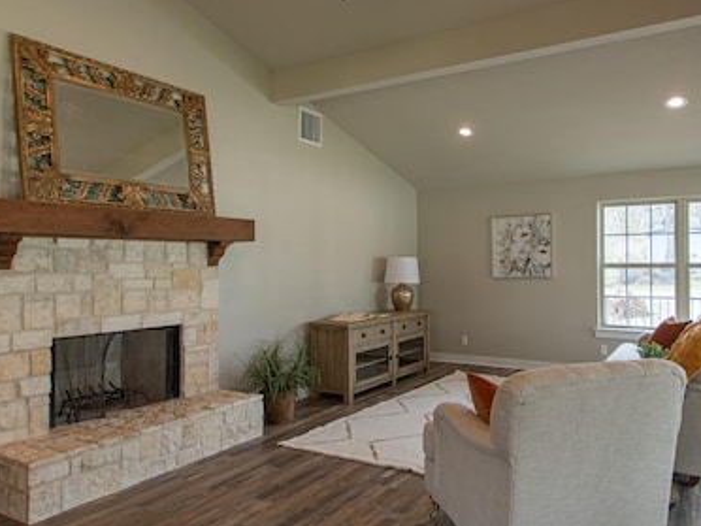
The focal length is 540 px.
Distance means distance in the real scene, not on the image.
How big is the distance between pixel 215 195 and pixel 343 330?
1.68 meters

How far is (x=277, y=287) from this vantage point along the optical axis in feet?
17.1

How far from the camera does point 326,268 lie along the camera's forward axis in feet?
18.9

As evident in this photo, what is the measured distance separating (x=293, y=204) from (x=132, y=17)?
6.48 ft

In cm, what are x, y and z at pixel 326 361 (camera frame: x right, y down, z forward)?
(-18, 94, 535)

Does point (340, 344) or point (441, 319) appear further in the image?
point (441, 319)

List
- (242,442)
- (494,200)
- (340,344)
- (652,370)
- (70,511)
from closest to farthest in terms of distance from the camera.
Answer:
(652,370) → (70,511) → (242,442) → (340,344) → (494,200)

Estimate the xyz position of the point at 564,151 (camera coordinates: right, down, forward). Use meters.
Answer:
(2.26, -1.17, 5.33)

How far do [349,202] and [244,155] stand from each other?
154cm

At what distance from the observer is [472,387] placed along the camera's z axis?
2417 mm

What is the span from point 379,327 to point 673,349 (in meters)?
3.09

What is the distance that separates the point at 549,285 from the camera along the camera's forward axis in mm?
6058

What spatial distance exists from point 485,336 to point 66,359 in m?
4.41

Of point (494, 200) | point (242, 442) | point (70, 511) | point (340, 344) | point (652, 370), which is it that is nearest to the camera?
point (652, 370)

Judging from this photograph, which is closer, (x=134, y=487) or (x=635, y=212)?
(x=134, y=487)

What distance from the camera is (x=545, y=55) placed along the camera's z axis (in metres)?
3.88

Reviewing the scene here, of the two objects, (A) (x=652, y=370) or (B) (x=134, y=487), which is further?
(B) (x=134, y=487)

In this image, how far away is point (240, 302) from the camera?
15.9ft

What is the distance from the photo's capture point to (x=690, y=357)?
277 cm

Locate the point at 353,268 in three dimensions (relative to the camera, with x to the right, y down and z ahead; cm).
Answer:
(8, 6, 614)

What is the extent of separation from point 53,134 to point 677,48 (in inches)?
165

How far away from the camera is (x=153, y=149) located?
412 cm

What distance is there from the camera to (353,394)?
17.1 feet
